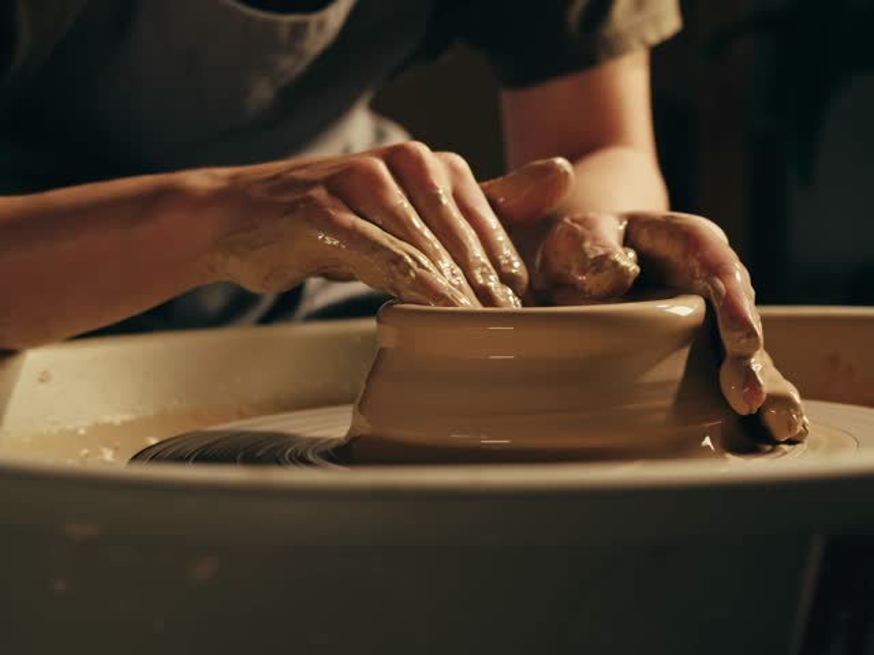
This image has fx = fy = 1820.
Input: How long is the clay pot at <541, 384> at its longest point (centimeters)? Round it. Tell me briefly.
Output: The object referred to as the clay pot at <541, 384> is roughly 14 cm long.
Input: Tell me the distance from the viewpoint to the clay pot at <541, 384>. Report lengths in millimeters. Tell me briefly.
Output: In camera coordinates, the clay pot at <541, 384> has a depth of 742 mm.
